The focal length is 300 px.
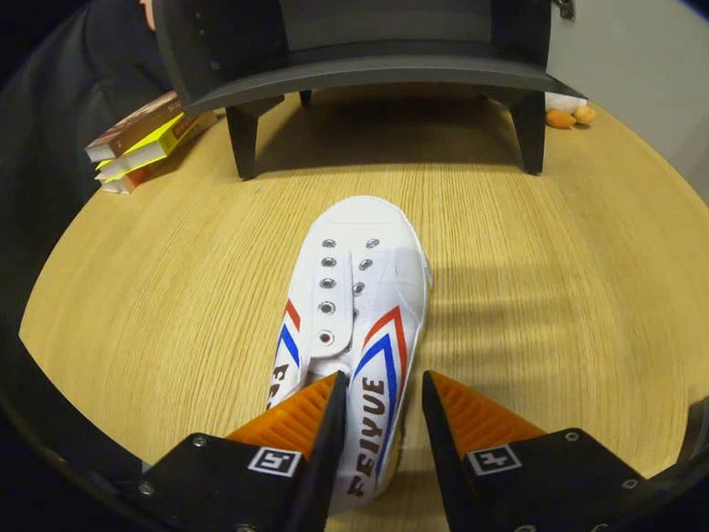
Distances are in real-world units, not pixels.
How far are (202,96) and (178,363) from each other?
0.891ft

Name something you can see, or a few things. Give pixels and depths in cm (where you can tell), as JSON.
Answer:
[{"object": "wooden floor", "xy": [570, 301], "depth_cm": 15.7}, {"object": "shoe cabinet", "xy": [361, 18]}]

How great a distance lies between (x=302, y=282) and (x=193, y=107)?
22.5 cm

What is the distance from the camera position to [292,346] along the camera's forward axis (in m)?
0.145

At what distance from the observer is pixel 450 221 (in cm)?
21.5

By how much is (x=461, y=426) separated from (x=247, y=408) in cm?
13.1

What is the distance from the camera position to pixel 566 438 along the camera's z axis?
0.198 ft

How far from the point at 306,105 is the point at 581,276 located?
454mm

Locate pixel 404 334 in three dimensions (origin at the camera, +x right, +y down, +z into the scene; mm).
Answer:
(24, 38, 139)

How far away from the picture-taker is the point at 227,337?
0.620ft

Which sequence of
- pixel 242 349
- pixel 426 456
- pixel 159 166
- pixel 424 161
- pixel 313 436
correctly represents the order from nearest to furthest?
1. pixel 313 436
2. pixel 426 456
3. pixel 242 349
4. pixel 424 161
5. pixel 159 166

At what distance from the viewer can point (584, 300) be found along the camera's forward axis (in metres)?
0.154

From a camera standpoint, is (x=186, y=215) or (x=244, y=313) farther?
(x=186, y=215)

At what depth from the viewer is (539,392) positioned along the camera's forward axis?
0.433 feet

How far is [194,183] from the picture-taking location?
0.312 meters

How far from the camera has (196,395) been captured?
6.61 inches

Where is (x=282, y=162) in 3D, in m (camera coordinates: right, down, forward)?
(-0.081, -0.128, 0.300)

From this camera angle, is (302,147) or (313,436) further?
(302,147)
